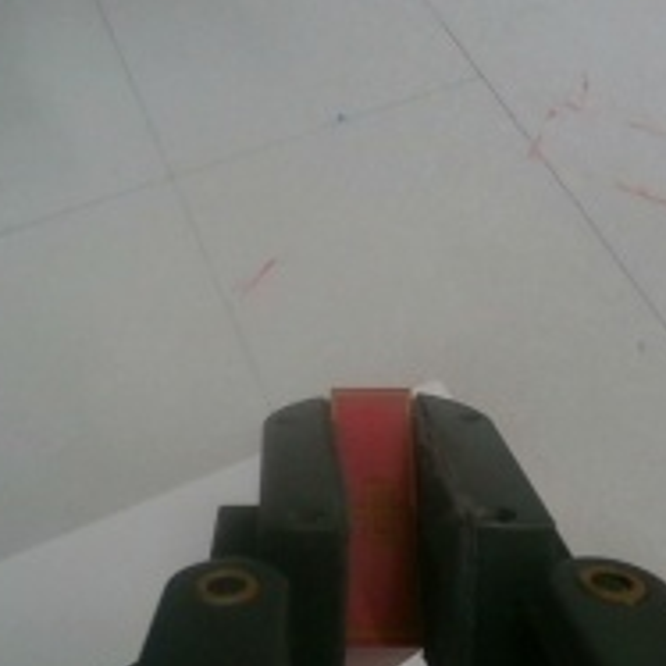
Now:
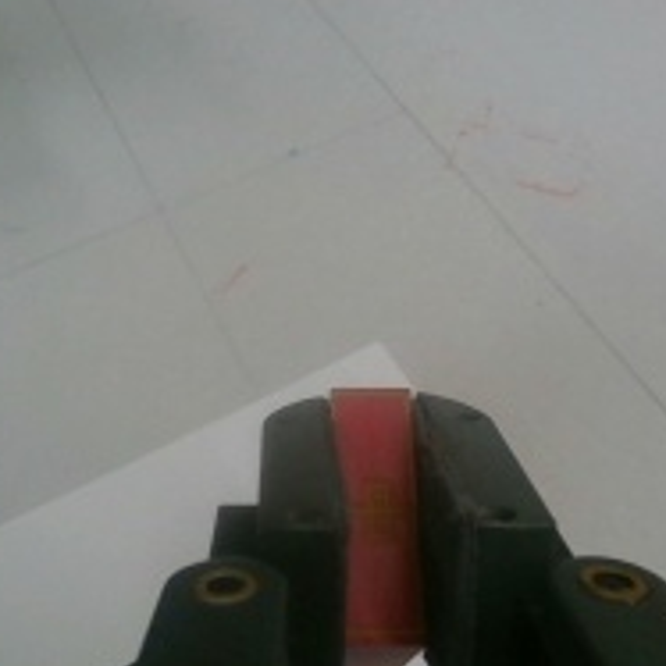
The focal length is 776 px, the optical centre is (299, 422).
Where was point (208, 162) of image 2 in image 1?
[234, 119]
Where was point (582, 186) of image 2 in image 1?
out of view
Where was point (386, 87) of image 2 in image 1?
[458, 44]
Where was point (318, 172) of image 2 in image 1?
[370, 146]
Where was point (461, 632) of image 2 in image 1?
on the gripper
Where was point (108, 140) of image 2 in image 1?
[111, 79]
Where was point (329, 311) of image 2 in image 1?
[377, 331]
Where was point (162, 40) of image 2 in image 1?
out of view
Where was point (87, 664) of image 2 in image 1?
out of view
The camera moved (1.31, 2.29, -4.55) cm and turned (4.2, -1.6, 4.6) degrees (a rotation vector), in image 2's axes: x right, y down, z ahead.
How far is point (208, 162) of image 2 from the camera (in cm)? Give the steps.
Match in image 1: (234, 119)
Lens distortion: small
Corrected for the turn = (234, 119) rotated by (-4.2, 1.6, -4.6) degrees = (236, 188)
Parallax in x = 236 - 208 = 28 px
Pixels from centre = 236 - 299 = -63 px
Depth = (focal length × move right - pixels from centre × move ahead) / parallax = (776 × 1.31 - (-63) × (-4.55)) / 28 = (1016.56 - 286.65) / 28 = 729.91 / 28 = 26.1 cm
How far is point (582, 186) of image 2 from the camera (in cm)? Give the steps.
Match in image 1: out of view, so can't triangulate
Estimated depth ≈ 24.0 cm
